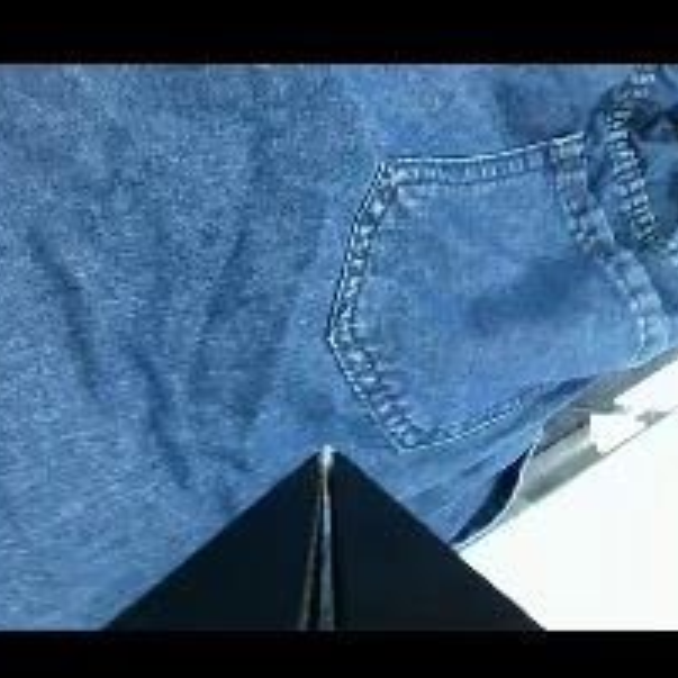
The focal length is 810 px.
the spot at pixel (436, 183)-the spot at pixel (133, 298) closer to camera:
spot at pixel (133, 298)
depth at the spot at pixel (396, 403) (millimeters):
315
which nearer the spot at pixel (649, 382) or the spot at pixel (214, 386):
spot at pixel (214, 386)
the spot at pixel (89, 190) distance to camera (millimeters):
264
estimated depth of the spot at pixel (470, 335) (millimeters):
331
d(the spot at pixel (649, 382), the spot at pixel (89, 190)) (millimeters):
320
